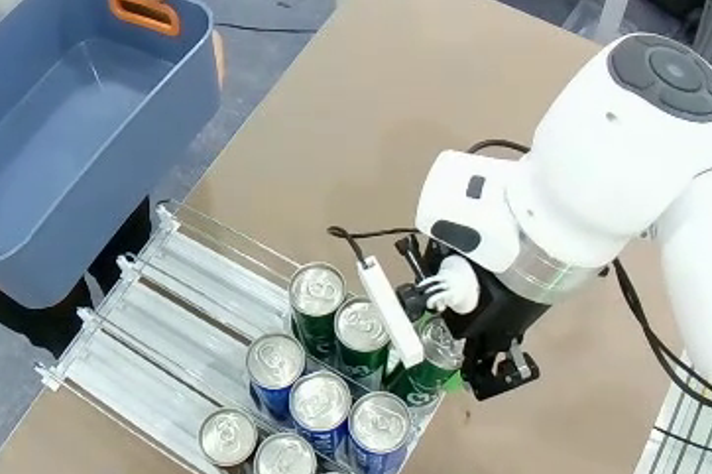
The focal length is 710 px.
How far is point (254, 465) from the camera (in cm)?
58.1
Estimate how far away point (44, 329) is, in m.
1.12
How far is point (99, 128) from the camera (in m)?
0.62
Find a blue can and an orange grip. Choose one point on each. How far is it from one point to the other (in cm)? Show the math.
Blue can: at (276, 356), depth ≈ 59.9 cm
Orange grip: at (136, 10), depth ≈ 58.2 cm
Offset in the image plane ≈ 32.8 cm
Depth offset = 59.9 − 58.2 = 1.7 cm
Distance = √(offset in the image plane² + depth offset²) = √(32.8² + 1.7²) = 32.8 cm
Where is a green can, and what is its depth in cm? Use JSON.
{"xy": [319, 282], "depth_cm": 62.0}
